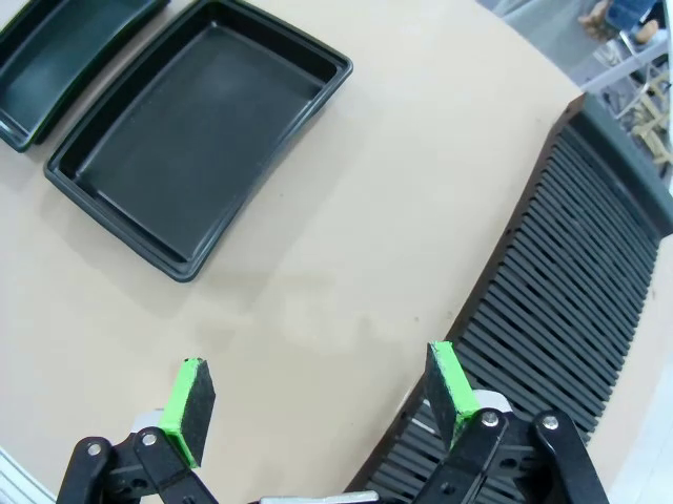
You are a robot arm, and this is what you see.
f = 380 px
Along the viewing direction, how far away is the surface at (x=123, y=320), in millimetres? Leave out the unit.
Answer: 223
From where this photo was taken, how far away is the surface at (x=347, y=252), in millimetres? Leave out the unit.
Answer: 258
If I drew a straight line from the tray near (x=199, y=138) to the surface at (x=613, y=269), how long would it be, in millimetres? Leave out the unit.
Answer: 360
